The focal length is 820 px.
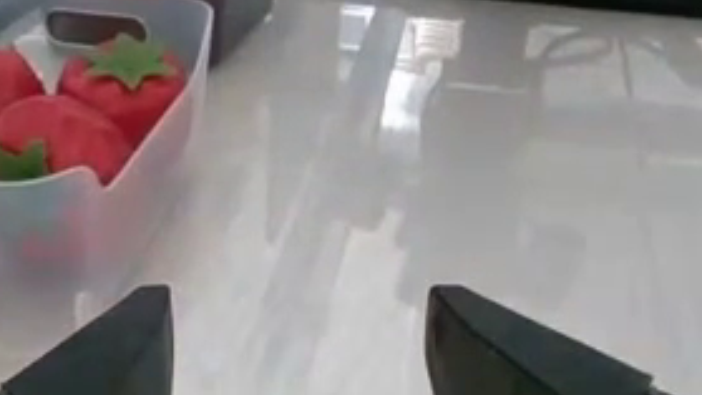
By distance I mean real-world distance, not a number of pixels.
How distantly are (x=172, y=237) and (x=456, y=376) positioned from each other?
291 mm

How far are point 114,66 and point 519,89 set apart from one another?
30.0 cm

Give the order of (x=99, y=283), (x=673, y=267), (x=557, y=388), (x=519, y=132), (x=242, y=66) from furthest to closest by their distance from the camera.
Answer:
(x=242, y=66)
(x=519, y=132)
(x=673, y=267)
(x=99, y=283)
(x=557, y=388)

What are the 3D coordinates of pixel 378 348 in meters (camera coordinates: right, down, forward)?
(0.010, 0.060, 0.328)

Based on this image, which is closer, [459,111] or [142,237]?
[142,237]

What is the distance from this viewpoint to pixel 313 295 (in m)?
0.352

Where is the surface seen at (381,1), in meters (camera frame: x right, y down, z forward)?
(0.023, -0.168, 0.711)

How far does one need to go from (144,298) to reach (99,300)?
23.4 centimetres

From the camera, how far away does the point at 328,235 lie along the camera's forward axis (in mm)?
395

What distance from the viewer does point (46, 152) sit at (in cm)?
29.5

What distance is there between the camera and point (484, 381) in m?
0.095

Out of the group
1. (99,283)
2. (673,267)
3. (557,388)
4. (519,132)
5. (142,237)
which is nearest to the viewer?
(557,388)

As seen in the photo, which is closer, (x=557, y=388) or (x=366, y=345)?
(x=557, y=388)

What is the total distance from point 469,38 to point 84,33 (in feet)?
0.970

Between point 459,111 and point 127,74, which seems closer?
point 127,74

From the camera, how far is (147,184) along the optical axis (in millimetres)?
336

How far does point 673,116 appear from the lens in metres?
0.553

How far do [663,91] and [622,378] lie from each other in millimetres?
541

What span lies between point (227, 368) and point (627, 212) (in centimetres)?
23.9

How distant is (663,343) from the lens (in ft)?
1.167

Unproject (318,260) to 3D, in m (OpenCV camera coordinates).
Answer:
(-0.016, 0.029, 0.375)

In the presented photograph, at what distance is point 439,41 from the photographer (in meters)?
0.635

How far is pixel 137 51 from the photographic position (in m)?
0.377
